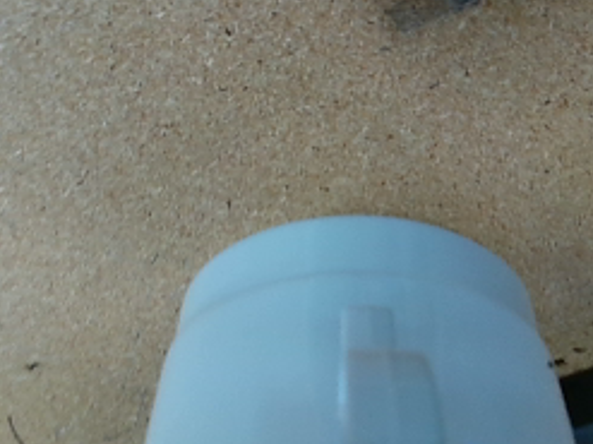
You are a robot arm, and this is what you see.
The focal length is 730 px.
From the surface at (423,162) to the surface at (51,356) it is 22 cm.
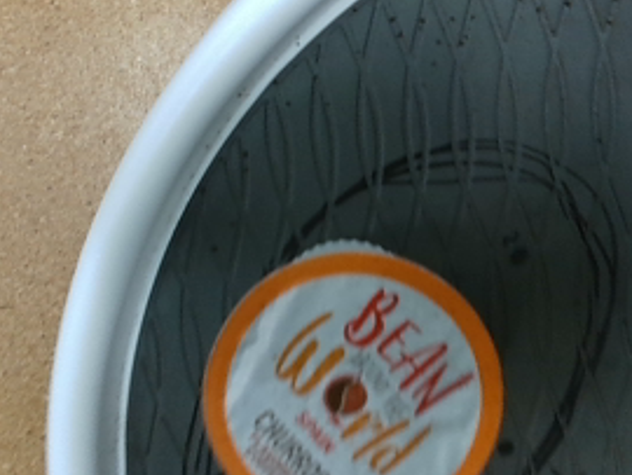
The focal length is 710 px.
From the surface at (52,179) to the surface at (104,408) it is 20 cm.
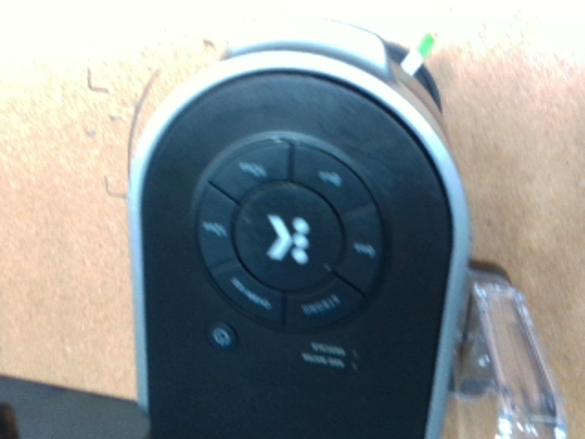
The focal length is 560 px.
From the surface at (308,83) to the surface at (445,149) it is 5 cm.
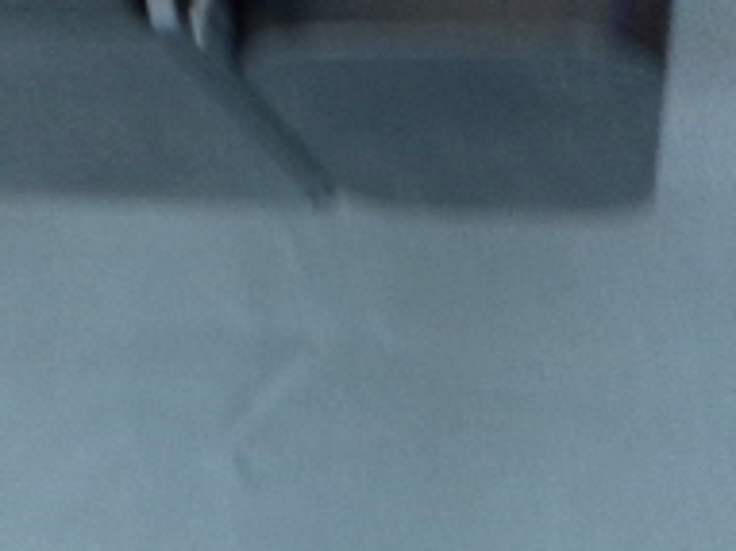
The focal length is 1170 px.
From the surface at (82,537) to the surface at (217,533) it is 5 cm.
